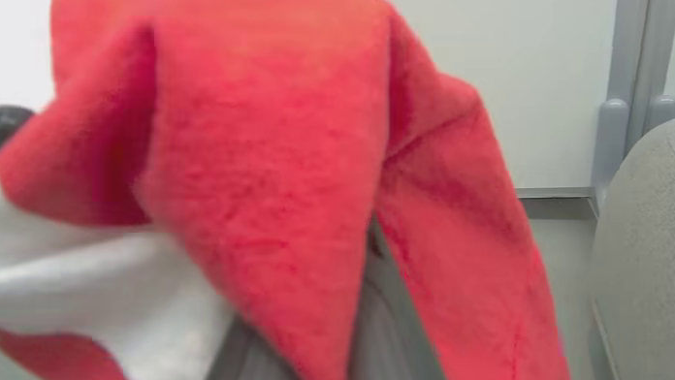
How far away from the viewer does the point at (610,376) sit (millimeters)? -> 613 mm.
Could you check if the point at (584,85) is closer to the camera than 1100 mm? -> Yes.
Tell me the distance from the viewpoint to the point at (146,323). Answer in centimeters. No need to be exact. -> 8 cm.
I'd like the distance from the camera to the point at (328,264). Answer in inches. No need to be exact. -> 3 in.
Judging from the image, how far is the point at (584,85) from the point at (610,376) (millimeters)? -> 398 mm.
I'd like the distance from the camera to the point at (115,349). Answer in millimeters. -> 80 mm.
